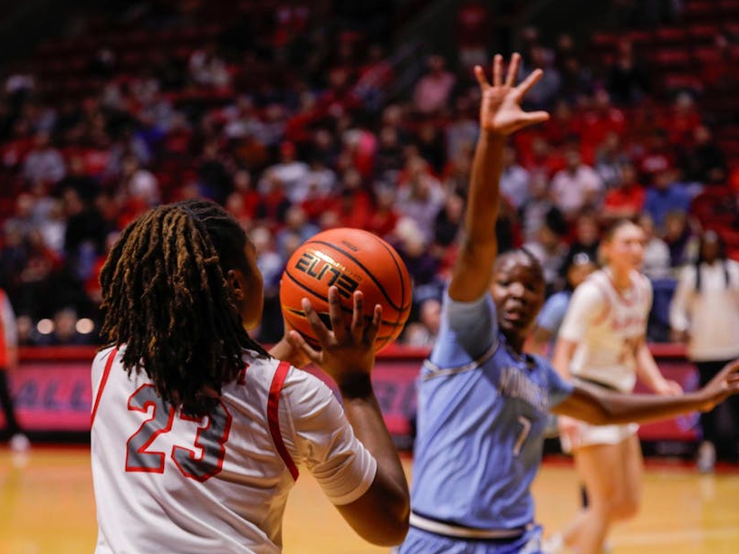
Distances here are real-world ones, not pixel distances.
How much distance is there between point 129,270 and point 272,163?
15.1 metres

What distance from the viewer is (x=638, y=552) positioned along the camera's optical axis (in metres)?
7.17

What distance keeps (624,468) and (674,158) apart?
339 inches

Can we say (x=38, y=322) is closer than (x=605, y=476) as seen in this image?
No

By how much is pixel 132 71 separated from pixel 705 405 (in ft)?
63.0

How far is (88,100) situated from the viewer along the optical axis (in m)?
20.9

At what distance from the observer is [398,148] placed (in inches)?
640

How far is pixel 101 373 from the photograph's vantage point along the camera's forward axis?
2.51 metres

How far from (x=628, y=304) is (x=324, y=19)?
14.9 metres

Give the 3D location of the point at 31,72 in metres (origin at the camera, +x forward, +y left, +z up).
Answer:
(23.10, 6.46, 3.90)

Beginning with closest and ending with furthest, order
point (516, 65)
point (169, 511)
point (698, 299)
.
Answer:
point (169, 511) < point (516, 65) < point (698, 299)

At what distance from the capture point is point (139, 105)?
66.1ft

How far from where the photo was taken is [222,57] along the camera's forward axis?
20.6 metres

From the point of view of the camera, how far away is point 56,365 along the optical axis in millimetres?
14187

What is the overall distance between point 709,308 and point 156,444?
29.7 ft

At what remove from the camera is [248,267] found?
2519 mm

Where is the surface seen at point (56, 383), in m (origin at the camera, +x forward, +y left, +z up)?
(14.11, 3.65, -1.24)

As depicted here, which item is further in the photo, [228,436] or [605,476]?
[605,476]

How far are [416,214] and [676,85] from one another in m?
4.17

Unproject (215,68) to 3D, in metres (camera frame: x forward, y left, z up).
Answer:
(20.15, 2.57, 3.49)

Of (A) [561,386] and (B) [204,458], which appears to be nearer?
(B) [204,458]

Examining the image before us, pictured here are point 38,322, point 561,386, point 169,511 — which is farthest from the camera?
point 38,322

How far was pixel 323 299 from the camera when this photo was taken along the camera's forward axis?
109 inches
